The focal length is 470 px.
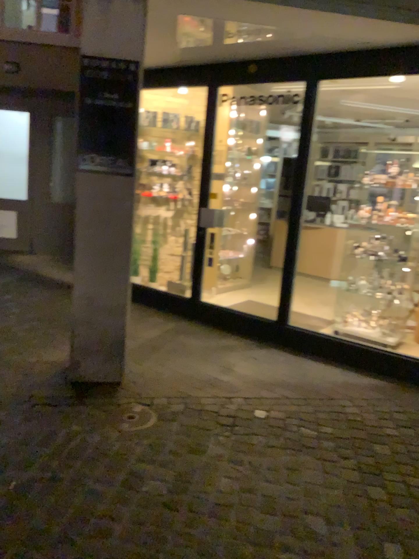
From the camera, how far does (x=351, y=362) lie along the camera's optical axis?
12.0 feet

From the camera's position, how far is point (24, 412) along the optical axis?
2.61 metres

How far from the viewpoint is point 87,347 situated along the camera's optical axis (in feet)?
10.0

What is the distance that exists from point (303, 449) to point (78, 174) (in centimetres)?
204

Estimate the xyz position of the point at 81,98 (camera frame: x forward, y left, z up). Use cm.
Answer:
(278, 76, 104)

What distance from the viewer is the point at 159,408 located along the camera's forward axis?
2.78m

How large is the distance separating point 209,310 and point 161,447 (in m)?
2.23

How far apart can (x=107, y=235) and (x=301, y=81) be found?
2.12 m

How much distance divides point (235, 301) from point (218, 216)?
838 mm

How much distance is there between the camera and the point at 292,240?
157 inches

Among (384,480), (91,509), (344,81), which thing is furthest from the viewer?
(344,81)

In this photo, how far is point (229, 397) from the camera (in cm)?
299

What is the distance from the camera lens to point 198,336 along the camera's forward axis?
4.07 m

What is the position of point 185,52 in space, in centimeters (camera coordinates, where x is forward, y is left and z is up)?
(394, 20, 186)

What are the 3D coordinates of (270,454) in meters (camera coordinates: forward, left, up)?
(2.41, -0.32, -0.93)

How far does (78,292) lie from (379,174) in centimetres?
292

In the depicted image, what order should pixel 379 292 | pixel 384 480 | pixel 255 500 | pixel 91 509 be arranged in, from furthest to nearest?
pixel 379 292 → pixel 384 480 → pixel 255 500 → pixel 91 509

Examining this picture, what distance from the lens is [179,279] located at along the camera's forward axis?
4984 mm

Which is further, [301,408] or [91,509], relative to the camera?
[301,408]

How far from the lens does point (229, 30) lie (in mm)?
3322

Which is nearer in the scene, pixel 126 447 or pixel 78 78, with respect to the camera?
pixel 126 447

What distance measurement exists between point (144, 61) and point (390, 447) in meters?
3.67

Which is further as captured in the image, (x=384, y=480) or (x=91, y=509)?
(x=384, y=480)
